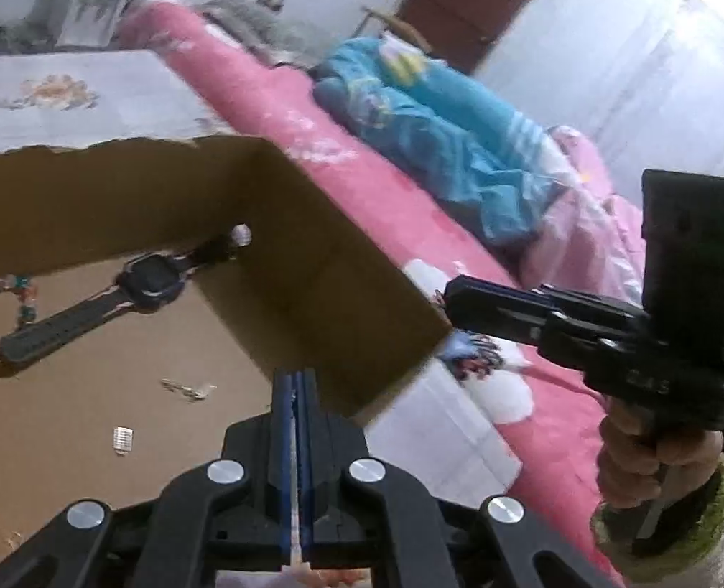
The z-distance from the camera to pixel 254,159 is 354 mm.
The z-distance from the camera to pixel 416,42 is 1705 mm.
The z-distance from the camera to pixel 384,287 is 329 mm.
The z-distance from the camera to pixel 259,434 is 93 mm.
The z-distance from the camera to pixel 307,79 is 838 mm.
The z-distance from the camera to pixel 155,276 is 307 mm.
